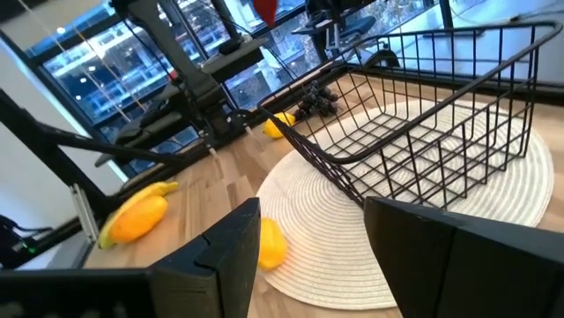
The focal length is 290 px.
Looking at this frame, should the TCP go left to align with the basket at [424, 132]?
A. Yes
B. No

B

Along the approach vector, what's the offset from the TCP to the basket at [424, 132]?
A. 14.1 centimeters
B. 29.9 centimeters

B

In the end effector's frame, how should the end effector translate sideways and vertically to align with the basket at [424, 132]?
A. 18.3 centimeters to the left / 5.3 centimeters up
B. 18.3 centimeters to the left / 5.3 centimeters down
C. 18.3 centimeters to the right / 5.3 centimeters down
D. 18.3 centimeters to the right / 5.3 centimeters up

C

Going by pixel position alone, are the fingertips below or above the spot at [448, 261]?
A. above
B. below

A

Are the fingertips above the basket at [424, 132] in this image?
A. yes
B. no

B

